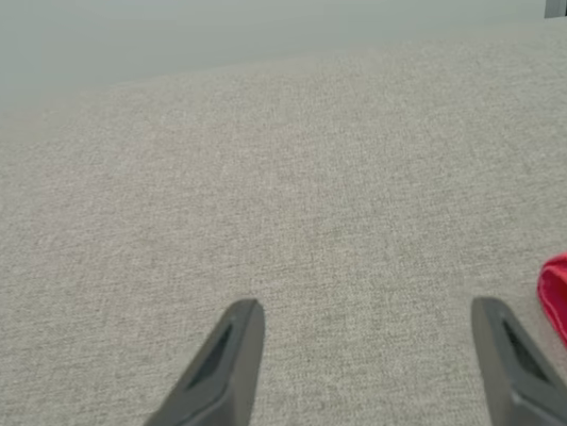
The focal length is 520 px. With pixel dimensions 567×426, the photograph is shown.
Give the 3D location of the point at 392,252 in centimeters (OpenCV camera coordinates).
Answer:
(4.1, 1.5, 19.5)

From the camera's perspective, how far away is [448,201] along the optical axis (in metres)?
0.21

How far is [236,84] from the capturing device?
0.37 meters

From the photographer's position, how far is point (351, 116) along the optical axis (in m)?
0.29

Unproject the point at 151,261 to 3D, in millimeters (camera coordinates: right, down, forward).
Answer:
(-53, 20, 224)

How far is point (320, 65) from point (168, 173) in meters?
0.15

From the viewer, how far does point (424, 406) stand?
14.4cm

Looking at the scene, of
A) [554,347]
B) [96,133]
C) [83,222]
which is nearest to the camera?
[554,347]

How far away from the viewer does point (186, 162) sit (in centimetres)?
28.7

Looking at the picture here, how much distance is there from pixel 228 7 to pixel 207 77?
12.39 inches

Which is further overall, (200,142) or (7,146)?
(7,146)

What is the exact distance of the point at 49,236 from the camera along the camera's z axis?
25.8 centimetres

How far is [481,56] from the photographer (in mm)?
328

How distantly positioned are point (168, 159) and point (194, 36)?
1.494 feet

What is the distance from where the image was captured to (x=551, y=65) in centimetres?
29.6

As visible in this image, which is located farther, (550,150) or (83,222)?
(83,222)

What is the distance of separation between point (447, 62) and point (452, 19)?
0.38 m

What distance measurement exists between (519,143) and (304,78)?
0.545ft

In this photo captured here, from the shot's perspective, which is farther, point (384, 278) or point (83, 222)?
point (83, 222)

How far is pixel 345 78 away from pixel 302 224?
15.4 cm

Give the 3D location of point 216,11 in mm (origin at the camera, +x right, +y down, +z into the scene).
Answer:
(-77, -242, 685)

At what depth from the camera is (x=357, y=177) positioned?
23.9 cm

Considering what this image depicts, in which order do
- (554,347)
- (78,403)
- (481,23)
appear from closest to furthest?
1. (554,347)
2. (78,403)
3. (481,23)
